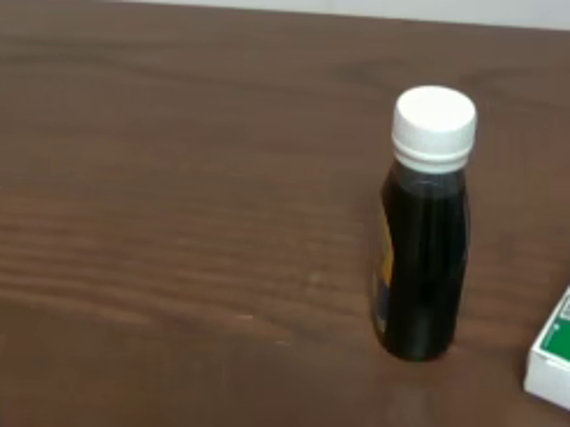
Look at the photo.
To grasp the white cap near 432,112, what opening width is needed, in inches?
1.1

